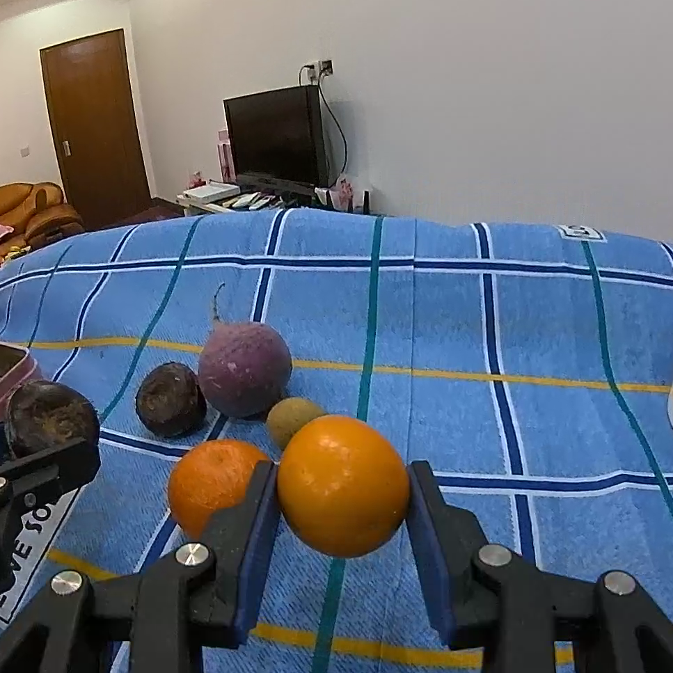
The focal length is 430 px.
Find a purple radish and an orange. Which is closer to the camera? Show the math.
Purple radish: at (247, 359), depth ≈ 20.5 cm
Orange: at (343, 488), depth ≈ 9.9 cm
Depths: 9.9 < 20.5
Closer: orange
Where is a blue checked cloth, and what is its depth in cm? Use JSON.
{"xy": [513, 356], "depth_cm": 24.8}
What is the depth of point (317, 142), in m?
1.54
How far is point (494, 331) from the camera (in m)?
0.26
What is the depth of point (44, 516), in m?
0.17
